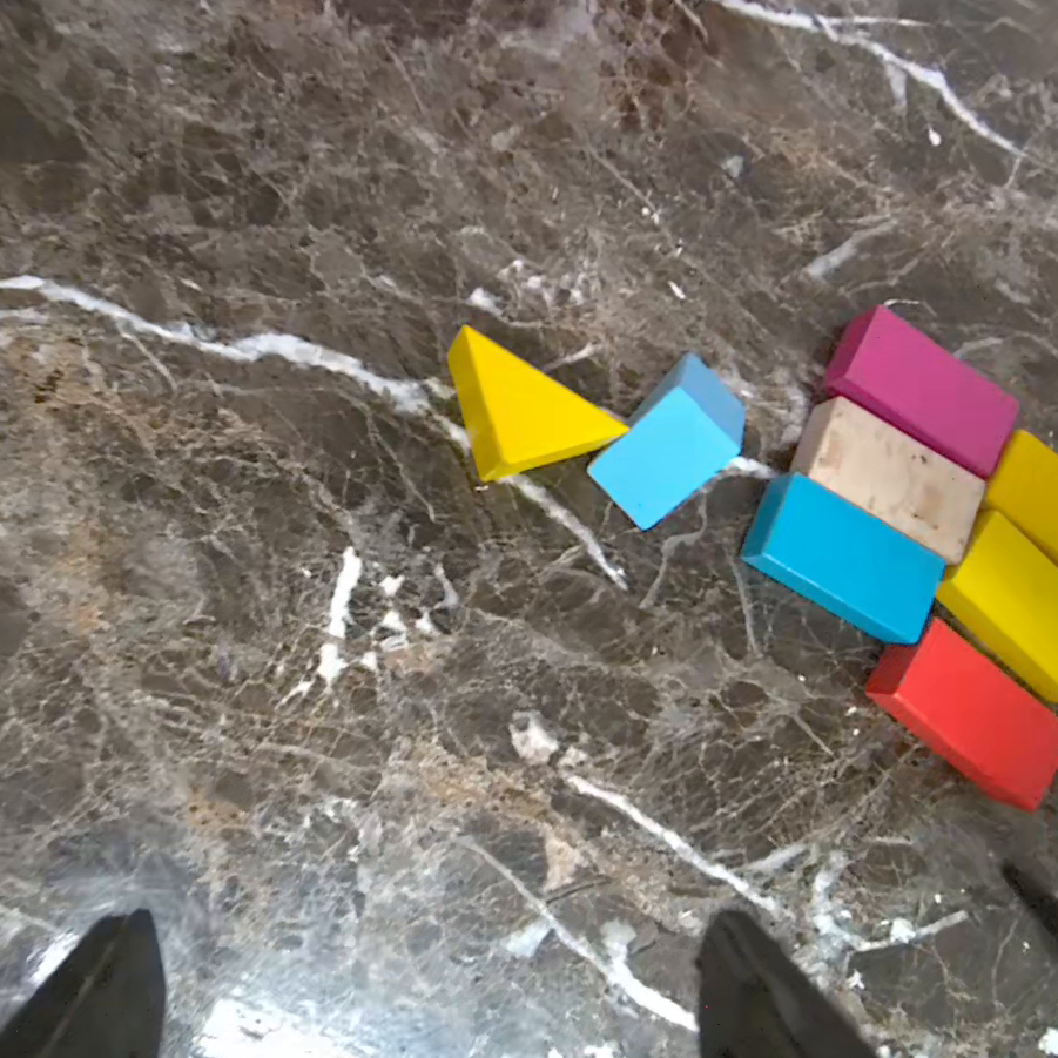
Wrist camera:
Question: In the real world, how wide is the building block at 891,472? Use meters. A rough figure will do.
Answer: 0.03 m

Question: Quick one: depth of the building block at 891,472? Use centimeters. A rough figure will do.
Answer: Estimated at 26 cm.

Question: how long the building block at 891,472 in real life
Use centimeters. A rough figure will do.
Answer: I'd put the building block at 891,472 at 7 cm.

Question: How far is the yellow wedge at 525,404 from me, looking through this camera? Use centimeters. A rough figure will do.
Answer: It's about 23 cm away.

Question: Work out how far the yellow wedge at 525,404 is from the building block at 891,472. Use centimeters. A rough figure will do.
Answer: 13 cm

